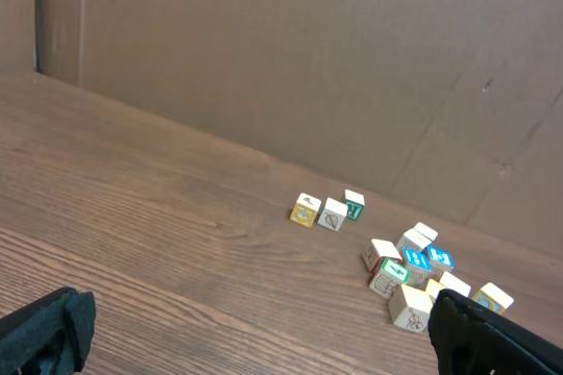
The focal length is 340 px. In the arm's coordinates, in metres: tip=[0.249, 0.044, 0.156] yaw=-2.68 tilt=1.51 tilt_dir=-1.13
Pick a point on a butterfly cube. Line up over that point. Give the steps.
Butterfly cube: pixel (392, 275)
Where the gripper would land: below the image
Error right in the image: about 0.204 m
Error up in the image: about 0.207 m
Image right, in the arm's axes = (cos(yaw), sin(yaw)) = (cos(-2.68), sin(-2.68)) = (-0.895, -0.445)
Image up, in the arm's axes = (-sin(yaw), cos(yaw)) = (0.445, -0.895)
Move = error right * image right + error up * image up = 0.204 * (-0.895, -0.445) + 0.207 * (0.445, -0.895) = (-0.090, -0.276) m
New position = tip + move = (0.249, 0.044) + (-0.090, -0.276) = (0.159, -0.232) m
Distance to move = sqrt((-0.090)^2 + (-0.276)^2) = 0.290 m
Lined up before moving (within 0.02 m)? 0.290 >= 0.02, so no
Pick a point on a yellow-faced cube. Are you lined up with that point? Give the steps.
Yellow-faced cube: pixel (307, 207)
Where the gripper would land: below the image
Error right in the image: about 0.121 m
Error up in the image: about 0.310 m
Image right, in the arm's axes = (cos(yaw), sin(yaw)) = (cos(-2.68), sin(-2.68)) = (-0.895, -0.445)
Image up, in the arm's axes = (-sin(yaw), cos(yaw)) = (0.445, -0.895)
Move = error right * image right + error up * image up = 0.121 * (-0.895, -0.445) + 0.310 * (0.445, -0.895) = (0.030, -0.331) m
New position = tip + move = (0.249, 0.044) + (0.030, -0.331) = (0.279, -0.287) m
Distance to move = sqrt(0.030^2 + (-0.331)^2) = 0.332 m
Lined up (within 0.02 m)? 0.332 >= 0.02, so no
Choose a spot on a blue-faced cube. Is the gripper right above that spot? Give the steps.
Blue-faced cube: pixel (416, 260)
Where the gripper would land: below the image
Error right in the image: about 0.249 m
Error up in the image: about 0.242 m
Image right, in the arm's axes = (cos(yaw), sin(yaw)) = (cos(-2.68), sin(-2.68)) = (-0.895, -0.445)
Image up, in the arm's axes = (-sin(yaw), cos(yaw)) = (0.445, -0.895)
Move = error right * image right + error up * image up = 0.249 * (-0.895, -0.445) + 0.242 * (0.445, -0.895) = (-0.115, -0.327) m
New position = tip + move = (0.249, 0.044) + (-0.115, -0.327) = (0.134, -0.283) m
Distance to move = sqrt((-0.115)^2 + (-0.327)^2) = 0.347 m
Lined up (within 0.02 m)? 0.347 >= 0.02, so no
